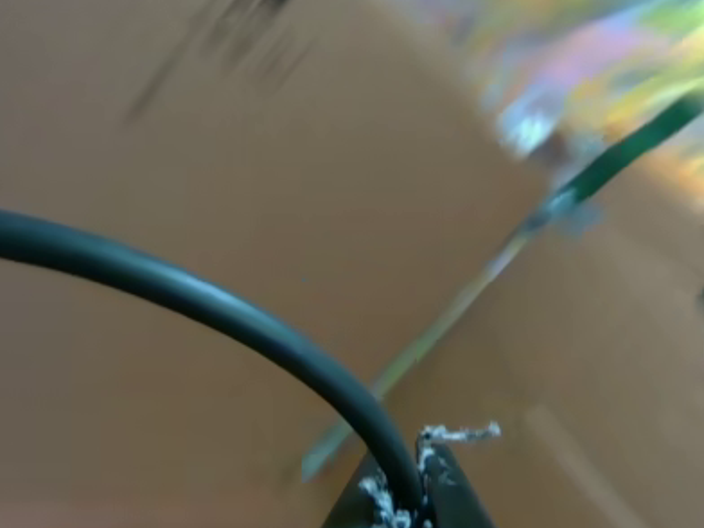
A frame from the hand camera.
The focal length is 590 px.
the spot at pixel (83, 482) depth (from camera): 826 millimetres.
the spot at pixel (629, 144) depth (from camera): 881 millimetres.
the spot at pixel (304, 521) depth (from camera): 1061 millimetres.
